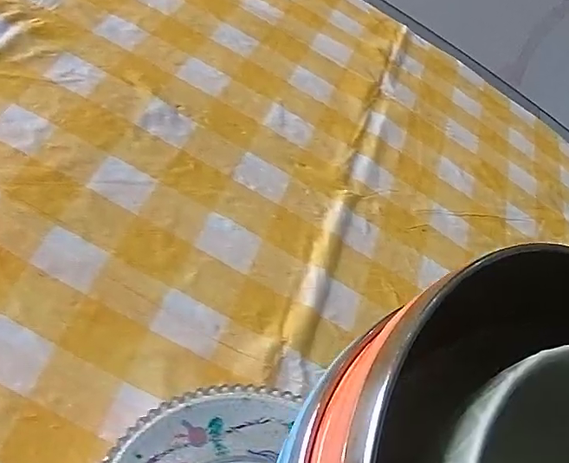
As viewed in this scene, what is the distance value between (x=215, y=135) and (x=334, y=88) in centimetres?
11.8

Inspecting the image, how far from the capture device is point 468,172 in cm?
45.5

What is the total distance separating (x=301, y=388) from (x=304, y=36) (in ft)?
0.913

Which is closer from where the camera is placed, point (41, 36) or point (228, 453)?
point (228, 453)

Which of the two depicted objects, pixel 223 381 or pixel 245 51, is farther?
pixel 245 51

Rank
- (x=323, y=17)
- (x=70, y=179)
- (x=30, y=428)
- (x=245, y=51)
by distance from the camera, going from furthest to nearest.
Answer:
(x=323, y=17)
(x=245, y=51)
(x=70, y=179)
(x=30, y=428)

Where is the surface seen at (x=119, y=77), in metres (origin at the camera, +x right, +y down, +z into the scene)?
(-0.093, -0.089, 0.351)

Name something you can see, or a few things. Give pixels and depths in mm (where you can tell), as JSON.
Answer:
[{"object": "steel bowl", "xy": [539, 309]}, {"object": "yellow checked tablecloth", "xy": [9, 125], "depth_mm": 298}]

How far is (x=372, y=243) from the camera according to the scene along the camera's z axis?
360 mm

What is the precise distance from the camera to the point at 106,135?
1.054 ft

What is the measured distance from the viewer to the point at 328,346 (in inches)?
11.94

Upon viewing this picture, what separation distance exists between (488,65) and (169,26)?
1.276 meters

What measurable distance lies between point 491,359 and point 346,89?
31.9 centimetres

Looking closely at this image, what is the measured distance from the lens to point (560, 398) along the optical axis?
146 millimetres

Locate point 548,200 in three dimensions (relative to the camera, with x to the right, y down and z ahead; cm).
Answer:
(20.9, -3.0, 49.0)

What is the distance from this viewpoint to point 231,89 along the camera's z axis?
38.8cm

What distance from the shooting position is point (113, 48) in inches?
14.28

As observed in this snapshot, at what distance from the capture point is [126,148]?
32.2 cm
